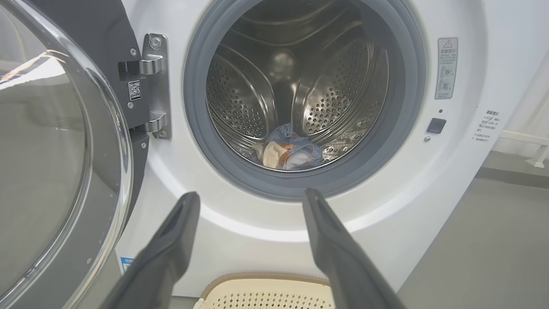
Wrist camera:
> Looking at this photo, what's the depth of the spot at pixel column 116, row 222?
218 mm.
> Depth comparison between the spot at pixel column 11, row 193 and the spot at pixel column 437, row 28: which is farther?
The spot at pixel column 437, row 28.
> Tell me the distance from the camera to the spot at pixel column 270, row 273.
486 mm.
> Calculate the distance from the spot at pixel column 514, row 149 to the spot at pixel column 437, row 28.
1318 mm.
